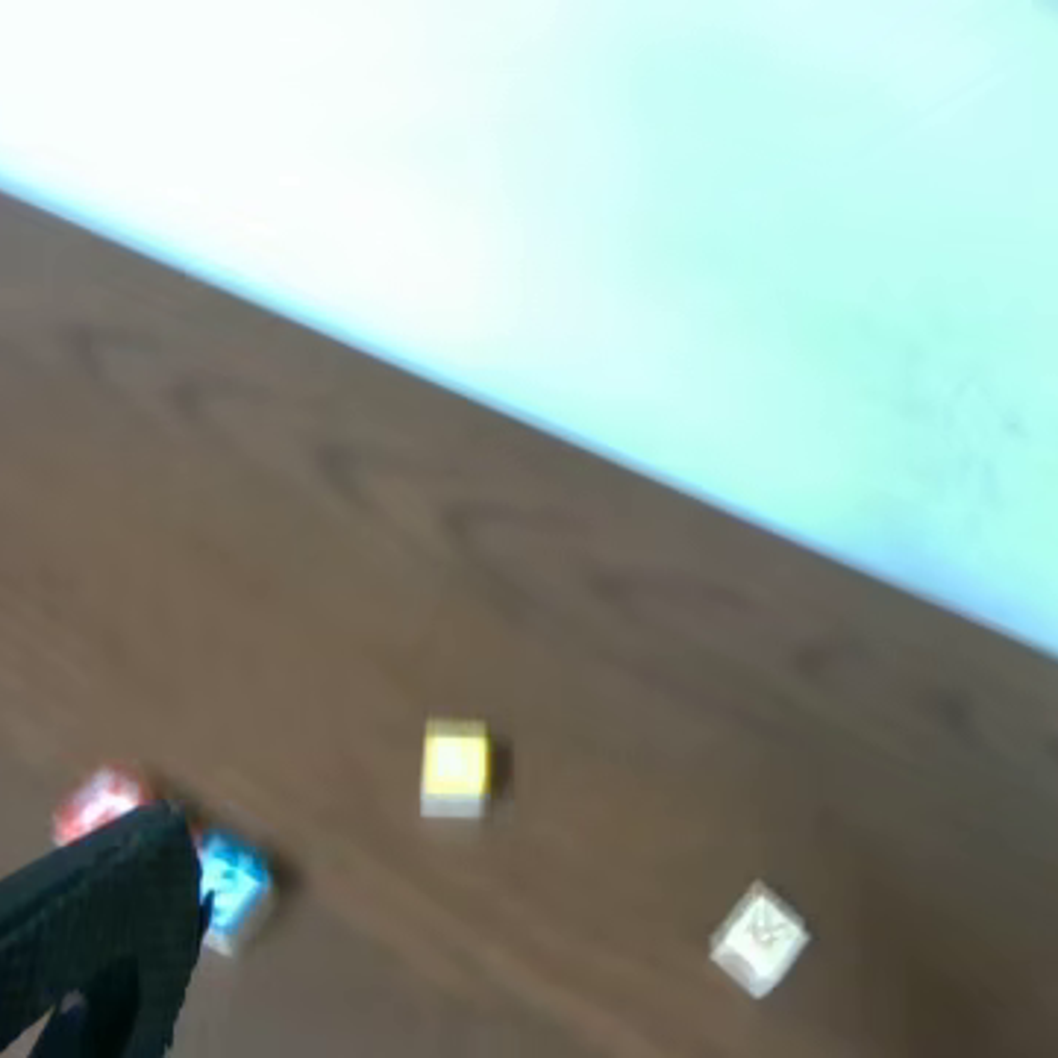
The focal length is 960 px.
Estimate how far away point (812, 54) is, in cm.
49.1
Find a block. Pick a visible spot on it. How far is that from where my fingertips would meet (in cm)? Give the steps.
Where the fingertips would meet: pixel (644, 874), depth ≈ 9.5 cm
Block: pixel (762, 936), depth ≈ 44.7 cm
Forward = object depth - fingertip depth = 44.7 - 9.5 = 35.2 cm
Right of the fingertips ≈ 5.5 cm
Down from the fingertips ≈ 15.8 cm
Distance = √(forward² + right² + down²) = √(35.2² + 5.5² + 15.8²) = 39.0 cm
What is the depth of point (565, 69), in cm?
53.9
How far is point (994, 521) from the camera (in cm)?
62.8
